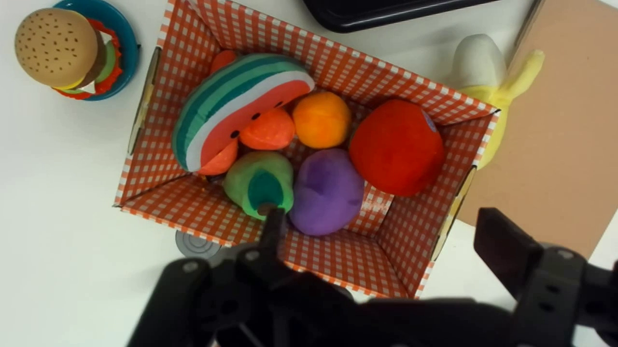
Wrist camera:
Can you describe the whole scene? A fabric-lined checked container holding several colourful soft toys sits on a white surface. A toy burger and a peeled banana toy lie outside it, with a brown board to the right and part of a black object at the top. Dark gripper fingers show at the bottom of the view.
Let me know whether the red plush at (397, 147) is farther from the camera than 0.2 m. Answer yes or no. Yes
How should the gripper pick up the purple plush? Squeeze it gently around its sides and lift straight up
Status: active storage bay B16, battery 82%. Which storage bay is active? B16
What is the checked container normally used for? Storing or carrying small items
